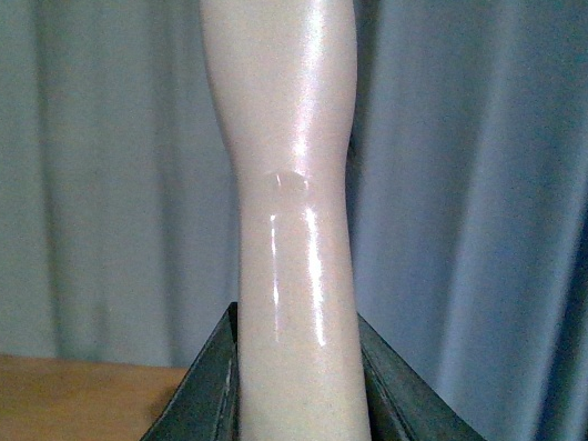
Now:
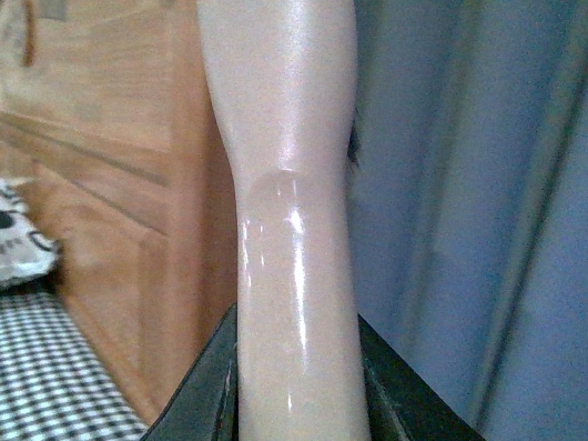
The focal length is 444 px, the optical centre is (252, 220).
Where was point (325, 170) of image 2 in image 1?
moved
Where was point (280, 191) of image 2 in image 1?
moved
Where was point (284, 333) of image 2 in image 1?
moved
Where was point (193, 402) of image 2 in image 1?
on the gripper
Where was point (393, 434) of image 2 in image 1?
on the gripper
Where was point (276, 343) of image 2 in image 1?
moved
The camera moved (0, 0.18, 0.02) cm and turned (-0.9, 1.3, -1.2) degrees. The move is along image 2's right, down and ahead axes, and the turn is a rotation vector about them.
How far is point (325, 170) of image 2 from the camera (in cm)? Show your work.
In image 1: it moved, so can't triangulate
Depth by eye ≈ 8.8 cm
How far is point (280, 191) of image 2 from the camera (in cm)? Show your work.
In image 1: it moved, so can't triangulate
Depth by eye ≈ 8.5 cm
